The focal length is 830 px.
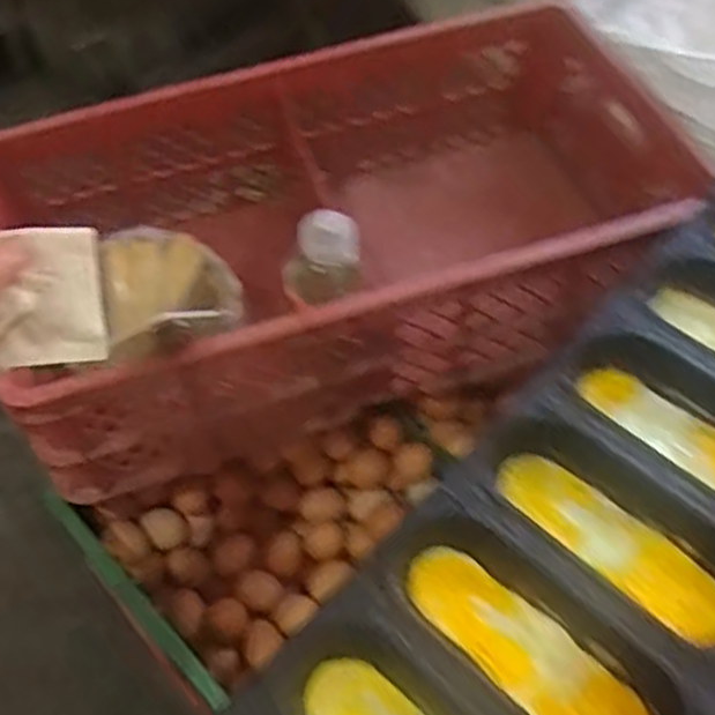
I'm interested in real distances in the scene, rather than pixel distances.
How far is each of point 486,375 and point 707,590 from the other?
0.348m

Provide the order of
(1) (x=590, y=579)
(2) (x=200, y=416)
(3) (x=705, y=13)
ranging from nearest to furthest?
(1) (x=590, y=579) → (2) (x=200, y=416) → (3) (x=705, y=13)

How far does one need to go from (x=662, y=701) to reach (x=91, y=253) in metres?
0.430

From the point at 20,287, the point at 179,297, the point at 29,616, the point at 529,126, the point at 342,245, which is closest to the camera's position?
the point at 20,287

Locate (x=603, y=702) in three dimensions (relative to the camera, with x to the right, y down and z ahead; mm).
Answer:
(142, 201, 497)

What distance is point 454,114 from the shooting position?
3.248 ft

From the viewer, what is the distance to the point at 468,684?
1.614 ft

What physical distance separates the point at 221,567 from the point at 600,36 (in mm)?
688

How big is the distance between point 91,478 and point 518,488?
0.415 meters

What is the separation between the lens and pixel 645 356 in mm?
628

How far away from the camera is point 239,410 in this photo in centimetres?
75.5

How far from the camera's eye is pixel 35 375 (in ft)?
2.080

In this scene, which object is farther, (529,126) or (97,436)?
(529,126)

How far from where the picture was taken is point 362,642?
512mm

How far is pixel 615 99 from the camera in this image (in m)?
0.897

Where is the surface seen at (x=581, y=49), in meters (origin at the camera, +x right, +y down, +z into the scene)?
(0.244, -0.336, 0.918)

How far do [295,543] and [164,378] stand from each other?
0.292 metres

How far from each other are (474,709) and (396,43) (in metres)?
0.676

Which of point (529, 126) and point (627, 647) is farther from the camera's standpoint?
point (529, 126)

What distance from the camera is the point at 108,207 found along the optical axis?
91.7 cm

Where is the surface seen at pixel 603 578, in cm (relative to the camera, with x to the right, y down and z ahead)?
(15.3, 13.7, 53.2)

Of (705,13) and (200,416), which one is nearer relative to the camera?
(200,416)

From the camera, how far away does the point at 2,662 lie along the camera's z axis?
1.233 meters
